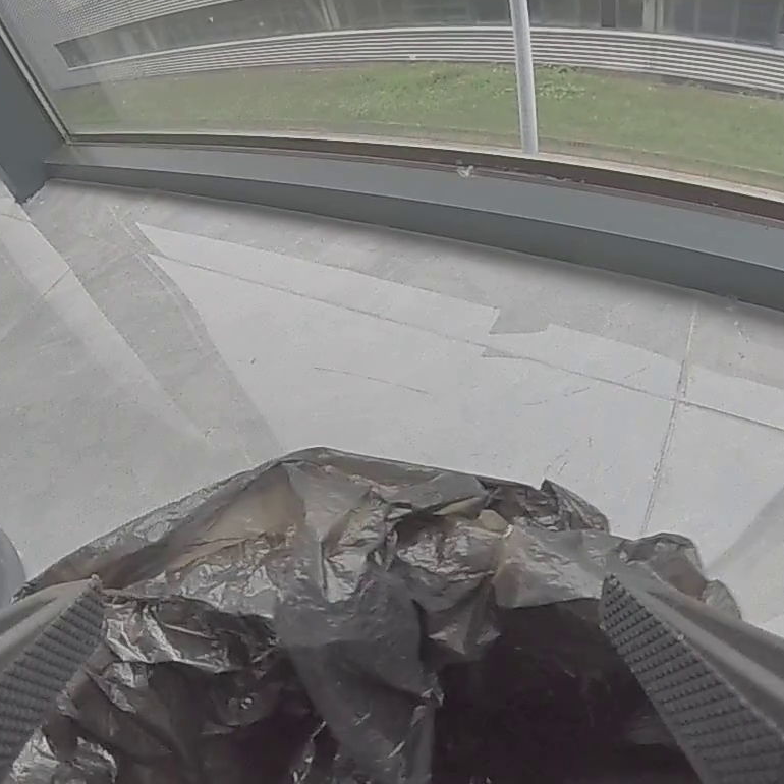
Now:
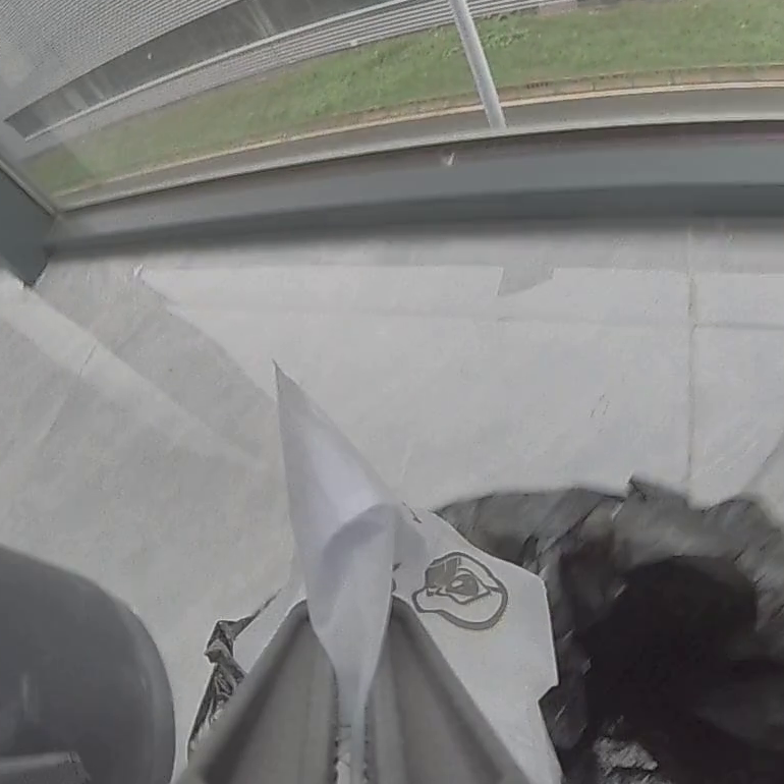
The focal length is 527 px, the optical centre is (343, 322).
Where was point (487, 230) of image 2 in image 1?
[485, 253]
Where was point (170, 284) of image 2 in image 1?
[156, 232]
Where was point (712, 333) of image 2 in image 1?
[696, 416]
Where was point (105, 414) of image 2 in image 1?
[50, 345]
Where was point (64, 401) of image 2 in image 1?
[16, 322]
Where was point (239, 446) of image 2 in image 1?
[171, 410]
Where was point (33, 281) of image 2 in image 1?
[25, 198]
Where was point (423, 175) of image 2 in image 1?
[434, 181]
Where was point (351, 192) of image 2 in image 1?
[357, 182]
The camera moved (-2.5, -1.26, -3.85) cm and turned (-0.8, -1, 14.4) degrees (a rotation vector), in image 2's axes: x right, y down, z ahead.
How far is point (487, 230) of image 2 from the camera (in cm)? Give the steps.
Same point in image 1: (485, 253)
Lens distortion: small
With the camera's turn undone = (485, 253) rotated by (0.8, 1, -14.4) degrees = (472, 211)
Shift in y = 211 − 230 = -19 px
Pixels from centre = 211 − 322 = -111 px
Depth = (focal length × move down − pixels from centre × move ahead) / shift = (527 × (-1.26) − (-111) × (-3.85)) / (-19) = (-664.02 − 427.35) / (-19) = -1091.37 / (-19) = 57.4 cm
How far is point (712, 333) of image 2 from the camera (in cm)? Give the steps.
Same point in image 1: (696, 416)
Lens distortion: too large to triangulate
Depth by eye ≈ 39.2 cm
